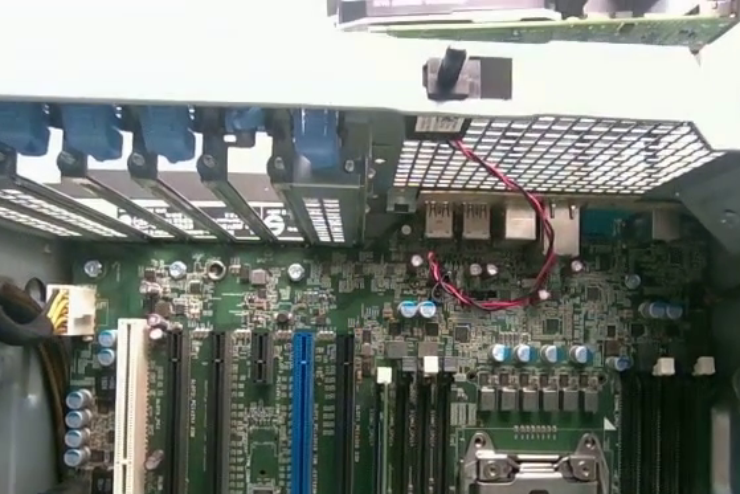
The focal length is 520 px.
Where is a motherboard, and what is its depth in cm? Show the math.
Pixel: (268, 392)
Opposite edges: (73, 438), (622, 399)
Apparent span = sqrt((622 - 73)^2 + (438 - 399)^2) = 550 px
Actual span ≈ 27.3 cm
Depth = focal length * actual span / apparent span = 520 * 27.3 / 550 = 25.8 cm
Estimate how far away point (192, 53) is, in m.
0.110
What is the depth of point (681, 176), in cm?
20.5
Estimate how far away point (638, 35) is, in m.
0.213
